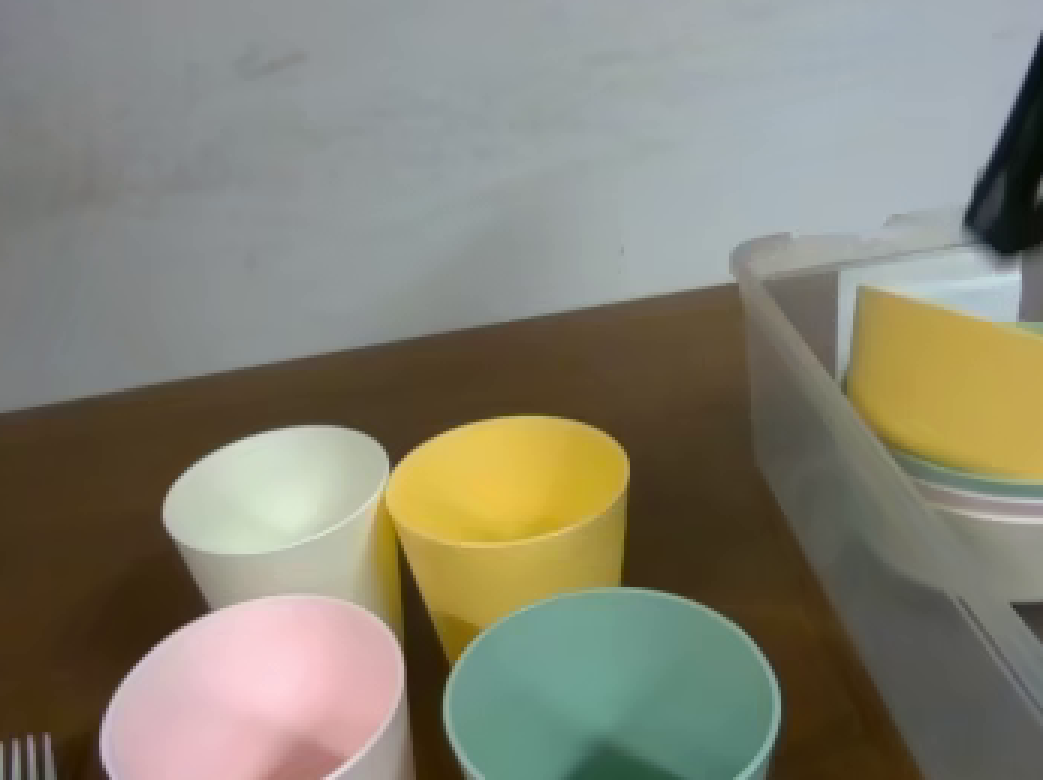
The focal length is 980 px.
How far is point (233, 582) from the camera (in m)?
0.299
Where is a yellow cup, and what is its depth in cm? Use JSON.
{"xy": [513, 486], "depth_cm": 34.6}
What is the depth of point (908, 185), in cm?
61.0
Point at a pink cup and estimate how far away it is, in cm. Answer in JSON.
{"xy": [257, 763], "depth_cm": 28.7}
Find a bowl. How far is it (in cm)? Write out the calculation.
Location: (1014, 405)
Opposite edges: (1003, 475), (1040, 335)
Size in pixels = √((1040 - 1003)² + (475 - 335)²) = 145 px
Actual size ≈ 4.4 cm
Distance = focal length × actual size / size in pixels = 980 × 4.4 / 145 = 29.7 cm
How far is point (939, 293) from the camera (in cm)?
41.8
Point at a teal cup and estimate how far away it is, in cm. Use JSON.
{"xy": [613, 688], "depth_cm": 26.8}
